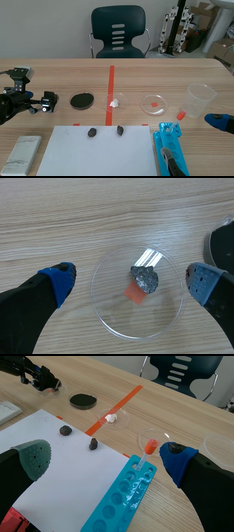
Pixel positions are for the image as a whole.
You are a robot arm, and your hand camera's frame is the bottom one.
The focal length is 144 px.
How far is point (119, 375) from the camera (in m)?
0.593
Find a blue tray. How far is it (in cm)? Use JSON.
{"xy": [117, 506], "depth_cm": 20.5}
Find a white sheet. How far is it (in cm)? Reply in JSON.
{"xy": [69, 469], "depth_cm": 31.0}
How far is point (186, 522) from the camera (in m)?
0.270
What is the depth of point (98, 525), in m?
0.189
